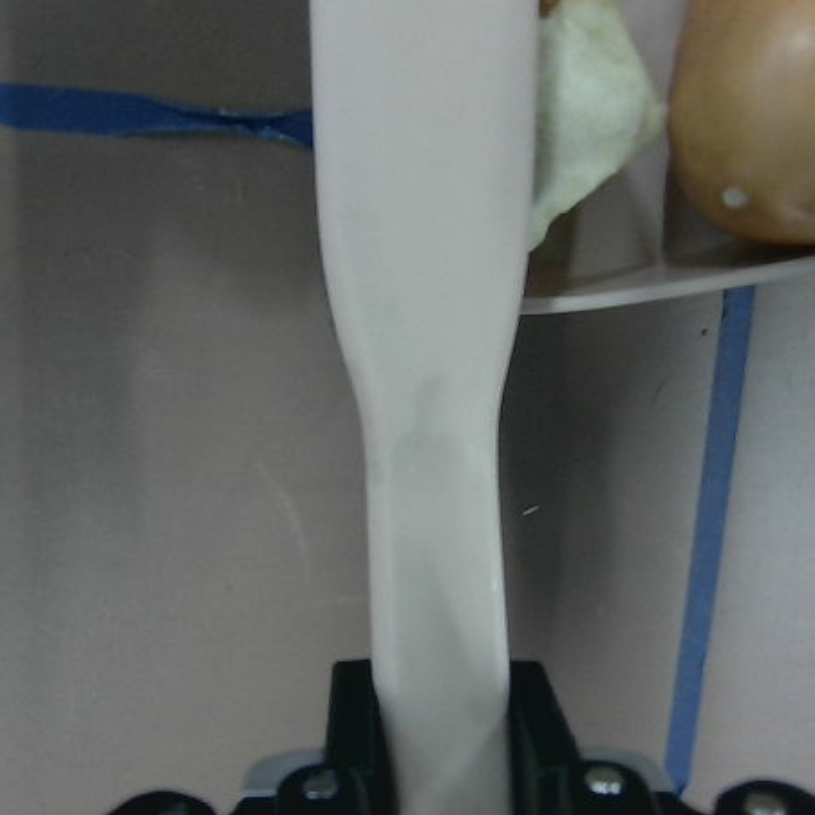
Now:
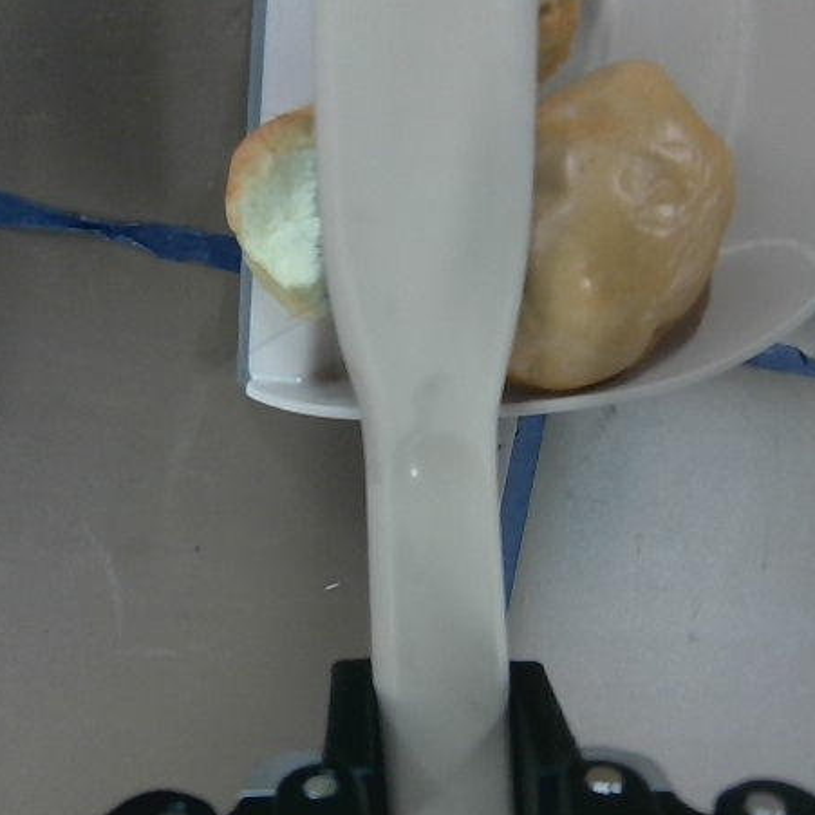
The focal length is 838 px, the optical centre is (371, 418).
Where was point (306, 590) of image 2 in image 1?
hidden
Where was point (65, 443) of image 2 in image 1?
[229, 376]
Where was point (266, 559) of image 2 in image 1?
hidden
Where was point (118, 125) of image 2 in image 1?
[250, 0]
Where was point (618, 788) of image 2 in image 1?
on the gripper
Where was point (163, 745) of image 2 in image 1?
hidden
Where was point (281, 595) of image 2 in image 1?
hidden
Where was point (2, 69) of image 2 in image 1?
out of view
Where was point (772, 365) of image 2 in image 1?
out of view
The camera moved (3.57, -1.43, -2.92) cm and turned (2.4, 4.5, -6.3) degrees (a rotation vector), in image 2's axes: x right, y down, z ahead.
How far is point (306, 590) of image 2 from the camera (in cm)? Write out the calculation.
Match in image 1: hidden, so can't triangulate
Estimated depth ≈ 26.9 cm
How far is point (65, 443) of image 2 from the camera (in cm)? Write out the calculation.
Match in image 1: (229, 376)
Lens distortion: small
With the camera's turn undone = (229, 376) rotated by (-2.4, -4.5, 6.3) degrees = (164, 391)
Parallax in x = 164 - 65 = 99 px
Pixels from centre = 164 - 371 = -207 px
Depth = (focal length × move right - pixels from centre × move ahead) / parallax = (838 × 3.57 - (-207) × (-2.92)) / 99 = (2991.66 - 604.44) / 99 = 2387.22 / 99 = 24.1 cm
